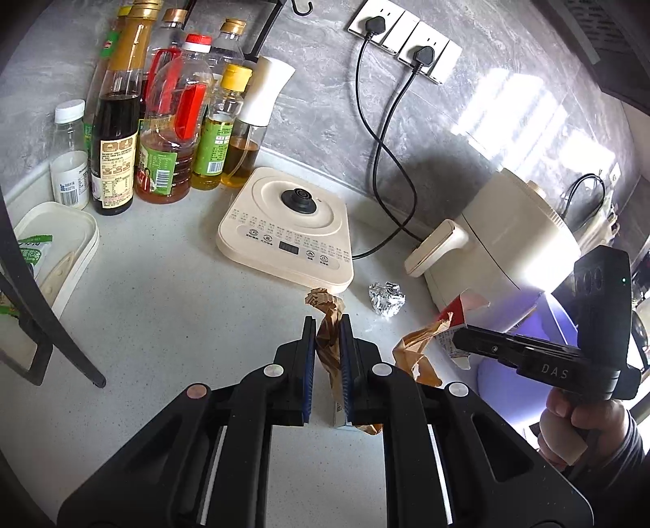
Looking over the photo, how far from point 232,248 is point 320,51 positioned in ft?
1.09

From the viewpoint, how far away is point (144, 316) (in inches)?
6.96

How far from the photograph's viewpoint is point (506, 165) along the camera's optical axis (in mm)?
394

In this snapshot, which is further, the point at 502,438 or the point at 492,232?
the point at 492,232

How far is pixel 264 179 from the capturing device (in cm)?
37.4

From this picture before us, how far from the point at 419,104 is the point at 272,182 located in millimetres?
284

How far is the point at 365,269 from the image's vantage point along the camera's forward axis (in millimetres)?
379

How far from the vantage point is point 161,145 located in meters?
0.22

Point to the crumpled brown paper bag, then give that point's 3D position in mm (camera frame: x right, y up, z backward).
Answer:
(327,325), at (1, -31, -118)

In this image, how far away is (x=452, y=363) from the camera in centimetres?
31.6

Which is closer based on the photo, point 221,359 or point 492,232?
point 221,359

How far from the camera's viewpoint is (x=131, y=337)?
0.520 ft

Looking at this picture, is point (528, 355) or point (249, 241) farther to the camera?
point (249, 241)

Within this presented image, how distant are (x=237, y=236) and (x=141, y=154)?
16.8 centimetres

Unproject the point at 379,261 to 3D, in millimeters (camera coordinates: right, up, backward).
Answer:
(91, -2, -412)

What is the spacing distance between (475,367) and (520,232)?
22.6 cm

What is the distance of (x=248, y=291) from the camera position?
0.26m

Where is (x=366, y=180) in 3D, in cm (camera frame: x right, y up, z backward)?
(7.8, 14.8, -44.6)
